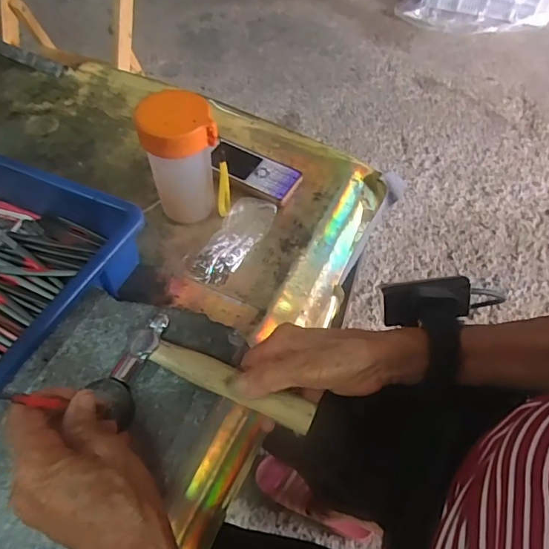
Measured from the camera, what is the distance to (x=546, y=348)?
32.5 cm

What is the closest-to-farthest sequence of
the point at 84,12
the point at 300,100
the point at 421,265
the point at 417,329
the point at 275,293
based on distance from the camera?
the point at 417,329 < the point at 275,293 < the point at 421,265 < the point at 300,100 < the point at 84,12

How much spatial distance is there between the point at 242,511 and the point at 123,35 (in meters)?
1.011

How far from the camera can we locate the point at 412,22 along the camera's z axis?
182.1cm

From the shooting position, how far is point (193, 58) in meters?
1.661

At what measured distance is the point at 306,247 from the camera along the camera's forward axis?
0.515 m

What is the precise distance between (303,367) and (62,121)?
19.58 inches

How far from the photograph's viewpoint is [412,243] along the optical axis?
3.966 feet

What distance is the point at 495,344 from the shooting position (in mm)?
332

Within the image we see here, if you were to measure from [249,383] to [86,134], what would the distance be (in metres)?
0.439

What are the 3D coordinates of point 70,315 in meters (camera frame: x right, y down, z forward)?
(-0.170, 0.034, 0.396)

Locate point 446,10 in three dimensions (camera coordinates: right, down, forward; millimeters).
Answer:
(678, -1039, 1819)

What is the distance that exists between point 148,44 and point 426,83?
1.000 m

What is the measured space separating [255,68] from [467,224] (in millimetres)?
910

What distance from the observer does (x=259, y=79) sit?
62.70 inches

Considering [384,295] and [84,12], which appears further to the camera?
[84,12]

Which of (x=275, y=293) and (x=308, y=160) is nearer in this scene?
(x=275, y=293)

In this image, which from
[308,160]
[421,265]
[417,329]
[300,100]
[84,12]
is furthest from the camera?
[84,12]

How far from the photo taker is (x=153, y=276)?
1.603ft

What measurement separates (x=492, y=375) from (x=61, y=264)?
386 mm

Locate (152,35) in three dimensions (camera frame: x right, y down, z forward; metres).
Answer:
(-0.451, -0.887, 1.734)

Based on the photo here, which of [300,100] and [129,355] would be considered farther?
[300,100]

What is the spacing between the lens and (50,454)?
247 mm
